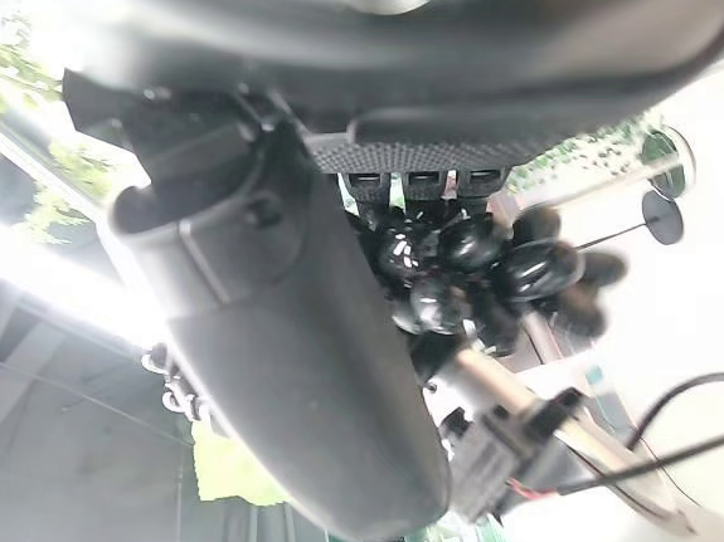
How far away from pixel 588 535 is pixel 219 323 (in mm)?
231

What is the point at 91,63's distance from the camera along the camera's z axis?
0.05 metres

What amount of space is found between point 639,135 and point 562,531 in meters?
1.92

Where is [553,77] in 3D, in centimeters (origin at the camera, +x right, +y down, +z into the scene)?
(2.7, -2.7, 5.3)

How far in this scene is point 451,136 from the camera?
0.222 feet

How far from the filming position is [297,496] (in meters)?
0.11

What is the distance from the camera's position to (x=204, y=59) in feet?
0.17

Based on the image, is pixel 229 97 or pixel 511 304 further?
pixel 511 304

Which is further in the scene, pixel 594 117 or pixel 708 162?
pixel 708 162

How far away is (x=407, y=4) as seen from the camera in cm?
4.9

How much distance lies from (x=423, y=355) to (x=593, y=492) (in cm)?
11.4

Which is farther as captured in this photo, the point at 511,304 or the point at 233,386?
the point at 511,304

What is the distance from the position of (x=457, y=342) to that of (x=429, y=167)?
0.18 m

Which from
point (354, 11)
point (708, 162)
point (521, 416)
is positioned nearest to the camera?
point (354, 11)

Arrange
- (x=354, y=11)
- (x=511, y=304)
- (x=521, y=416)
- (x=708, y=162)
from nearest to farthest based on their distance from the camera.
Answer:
1. (x=354, y=11)
2. (x=511, y=304)
3. (x=521, y=416)
4. (x=708, y=162)

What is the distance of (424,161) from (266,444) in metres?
0.07

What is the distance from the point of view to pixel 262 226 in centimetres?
6.0

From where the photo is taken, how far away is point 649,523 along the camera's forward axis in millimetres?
183

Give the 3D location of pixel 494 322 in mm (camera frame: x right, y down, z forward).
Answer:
(53, 21, 151)

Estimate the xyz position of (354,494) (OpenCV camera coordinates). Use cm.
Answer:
(-0.2, 5.9, 9.8)

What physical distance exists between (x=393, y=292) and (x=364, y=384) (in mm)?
93

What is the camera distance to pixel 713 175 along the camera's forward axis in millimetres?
1271

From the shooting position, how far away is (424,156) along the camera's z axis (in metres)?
0.08
